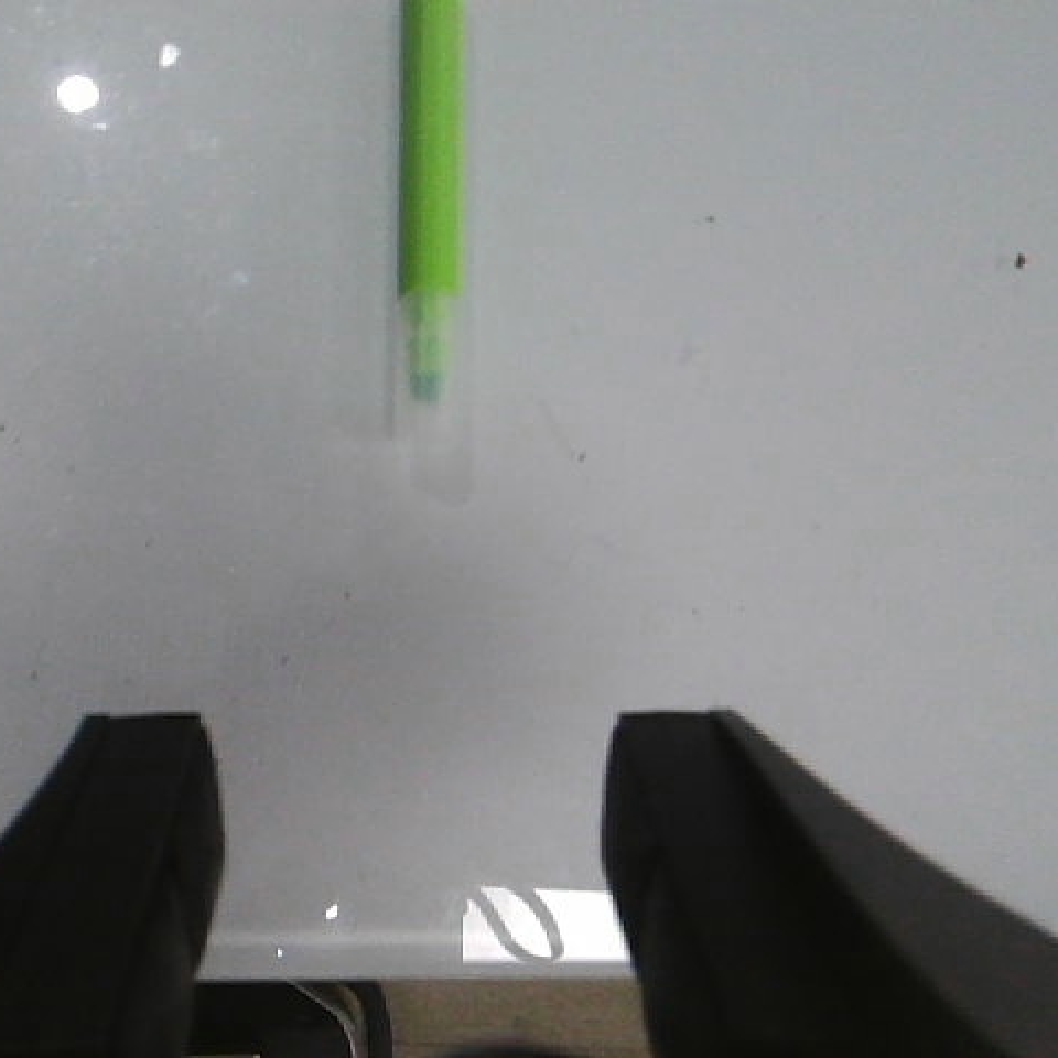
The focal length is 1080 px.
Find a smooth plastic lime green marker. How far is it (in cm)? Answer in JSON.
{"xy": [428, 197], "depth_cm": 28.6}
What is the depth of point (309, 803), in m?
0.265
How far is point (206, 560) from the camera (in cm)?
27.4
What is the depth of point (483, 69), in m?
0.296
